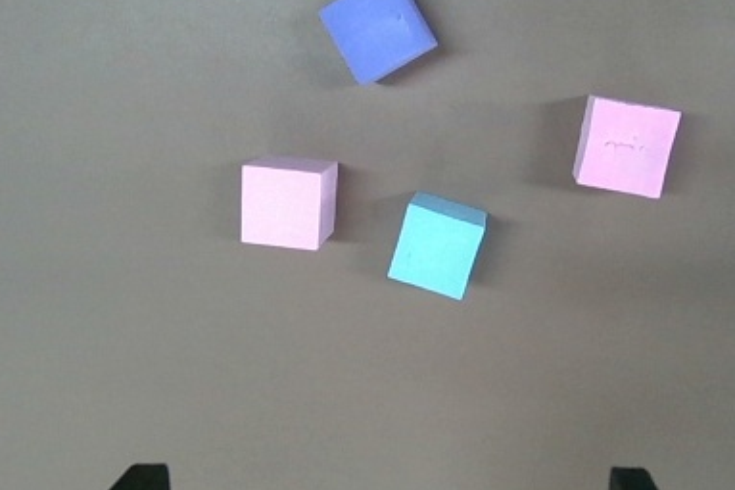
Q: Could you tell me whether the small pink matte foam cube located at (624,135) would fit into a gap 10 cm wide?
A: Yes
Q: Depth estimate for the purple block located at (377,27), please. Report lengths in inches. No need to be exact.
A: Roughly 21 in.
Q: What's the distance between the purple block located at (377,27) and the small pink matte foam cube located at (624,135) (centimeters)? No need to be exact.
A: Close to 19 cm.
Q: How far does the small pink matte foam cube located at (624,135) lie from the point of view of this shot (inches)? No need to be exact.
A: Roughly 21 in from the viewpoint.
